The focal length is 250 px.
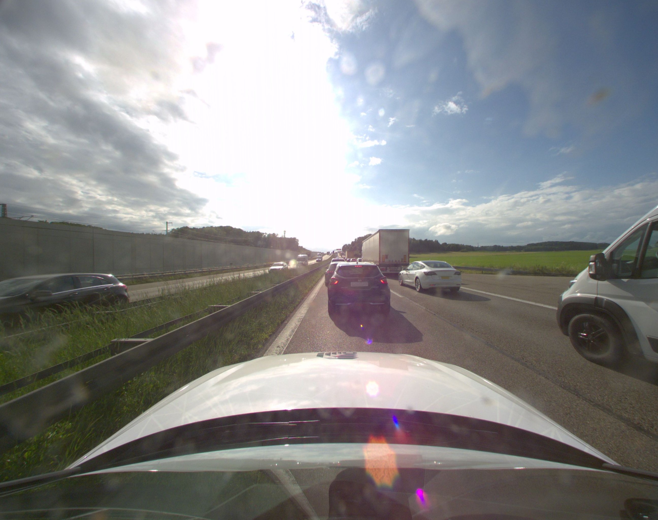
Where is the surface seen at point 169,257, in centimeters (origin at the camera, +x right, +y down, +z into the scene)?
(-2431, -12, 3638)

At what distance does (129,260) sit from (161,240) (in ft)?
20.1

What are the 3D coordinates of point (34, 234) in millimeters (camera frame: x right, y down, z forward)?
(-24632, -1963, 20245)

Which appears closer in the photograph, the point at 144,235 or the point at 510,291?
the point at 510,291

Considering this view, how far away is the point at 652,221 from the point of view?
9.68 feet

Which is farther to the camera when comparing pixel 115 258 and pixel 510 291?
pixel 115 258

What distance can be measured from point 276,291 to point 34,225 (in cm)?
2615

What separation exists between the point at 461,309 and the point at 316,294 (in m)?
5.70

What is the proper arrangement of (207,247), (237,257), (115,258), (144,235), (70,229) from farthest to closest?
(237,257)
(207,247)
(144,235)
(115,258)
(70,229)

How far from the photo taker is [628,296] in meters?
3.11

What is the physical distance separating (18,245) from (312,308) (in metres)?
26.7

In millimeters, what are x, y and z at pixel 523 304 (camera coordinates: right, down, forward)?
(6068, 1444, 7850)

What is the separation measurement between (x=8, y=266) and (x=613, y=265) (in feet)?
106

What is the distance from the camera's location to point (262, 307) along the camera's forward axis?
19.0ft

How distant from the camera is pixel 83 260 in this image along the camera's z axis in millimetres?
24098

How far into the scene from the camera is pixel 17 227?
759 inches

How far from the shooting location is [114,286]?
7433 millimetres

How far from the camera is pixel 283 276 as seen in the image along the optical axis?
11.1 metres

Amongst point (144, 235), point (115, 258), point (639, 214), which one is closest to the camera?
point (639, 214)

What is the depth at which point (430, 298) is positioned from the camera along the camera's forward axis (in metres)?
9.36

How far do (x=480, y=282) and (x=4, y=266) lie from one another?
33.5 m

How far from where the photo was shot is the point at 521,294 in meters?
10.0

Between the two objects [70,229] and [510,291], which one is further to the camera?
[70,229]
